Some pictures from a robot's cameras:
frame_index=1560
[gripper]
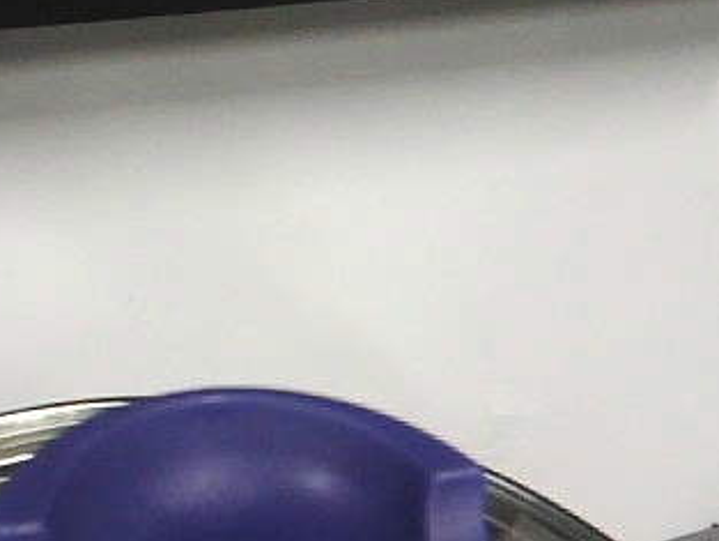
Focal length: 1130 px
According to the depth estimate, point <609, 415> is 0.524m from the camera.
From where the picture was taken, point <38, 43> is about 0.346m away.
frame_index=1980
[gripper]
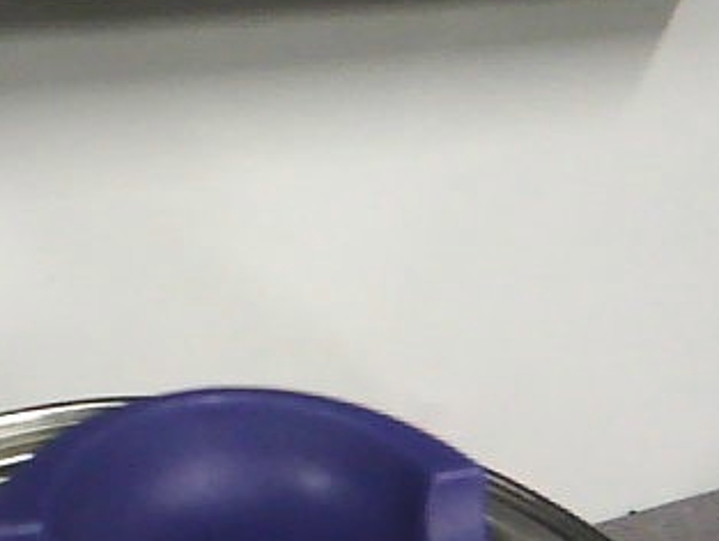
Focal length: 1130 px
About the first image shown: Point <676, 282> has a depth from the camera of 0.507m.
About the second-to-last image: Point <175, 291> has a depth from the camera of 0.402m.
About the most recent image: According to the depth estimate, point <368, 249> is 0.447m from the camera.
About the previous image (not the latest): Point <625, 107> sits 0.457m from the camera.
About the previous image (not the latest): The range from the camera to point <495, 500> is 0.187m.
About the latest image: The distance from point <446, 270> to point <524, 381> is 0.080m.
